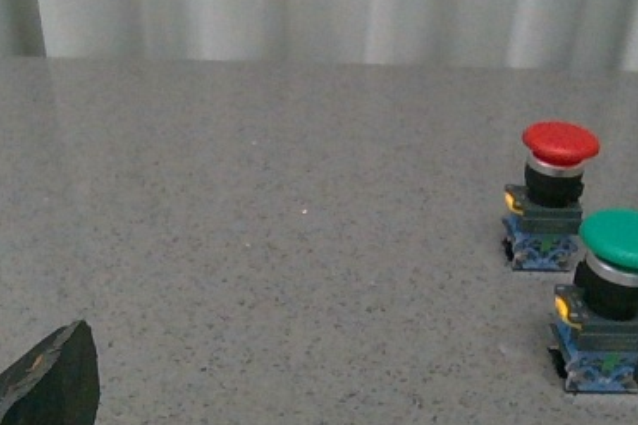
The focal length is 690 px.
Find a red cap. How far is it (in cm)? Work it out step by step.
Position in the image: (558, 141)
Edge pixels: (525, 144), (599, 144)
Apparent span = 599 - 525 = 74 px
True span: about 3.6 cm
Depth = focal length * true span / apparent span = 690 * 3.6 / 74 = 33.6 cm
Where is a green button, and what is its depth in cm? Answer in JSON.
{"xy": [630, 240], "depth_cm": 26.6}
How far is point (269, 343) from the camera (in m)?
0.324
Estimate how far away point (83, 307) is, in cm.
34.7
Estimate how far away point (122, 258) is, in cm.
38.4
